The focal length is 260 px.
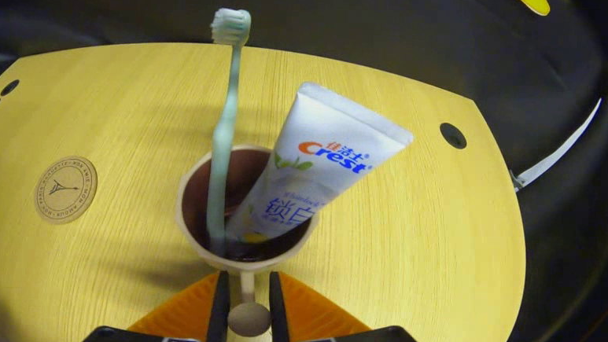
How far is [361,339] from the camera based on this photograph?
0.234ft

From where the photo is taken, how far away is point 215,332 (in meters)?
0.078

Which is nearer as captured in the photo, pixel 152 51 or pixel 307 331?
pixel 307 331

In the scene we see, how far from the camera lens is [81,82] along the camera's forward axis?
22.9 cm

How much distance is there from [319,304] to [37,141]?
34.0cm

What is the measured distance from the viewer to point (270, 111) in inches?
10.51

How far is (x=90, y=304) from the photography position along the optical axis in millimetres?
122

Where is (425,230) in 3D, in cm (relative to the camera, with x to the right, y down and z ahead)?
(12.4, 6.7, 22.9)

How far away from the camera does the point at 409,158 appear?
27.4 centimetres

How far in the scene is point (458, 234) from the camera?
237 millimetres

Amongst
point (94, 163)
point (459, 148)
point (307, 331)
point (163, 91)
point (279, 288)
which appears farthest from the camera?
point (459, 148)

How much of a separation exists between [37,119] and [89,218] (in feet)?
0.638

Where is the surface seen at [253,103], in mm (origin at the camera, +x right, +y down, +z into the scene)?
(-54, -85, 269)

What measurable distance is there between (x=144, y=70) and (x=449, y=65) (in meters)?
0.480

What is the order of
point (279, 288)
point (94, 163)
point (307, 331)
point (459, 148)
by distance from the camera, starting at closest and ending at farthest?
1. point (307, 331)
2. point (279, 288)
3. point (94, 163)
4. point (459, 148)

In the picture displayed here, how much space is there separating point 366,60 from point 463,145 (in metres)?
0.206

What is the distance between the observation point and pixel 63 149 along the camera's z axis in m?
0.178

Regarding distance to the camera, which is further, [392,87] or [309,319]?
[392,87]

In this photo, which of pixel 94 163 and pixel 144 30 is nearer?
pixel 94 163

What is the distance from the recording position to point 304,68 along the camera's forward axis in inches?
12.87

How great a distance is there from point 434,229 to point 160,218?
0.258 metres

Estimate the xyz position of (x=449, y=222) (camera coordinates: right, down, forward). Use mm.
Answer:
(163, 64, 242)

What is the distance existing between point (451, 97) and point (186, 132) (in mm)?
441
